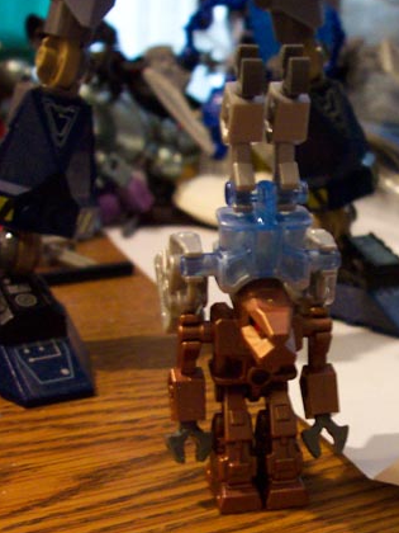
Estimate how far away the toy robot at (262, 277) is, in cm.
19.2
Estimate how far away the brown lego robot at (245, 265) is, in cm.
19.2
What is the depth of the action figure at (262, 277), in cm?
19.2
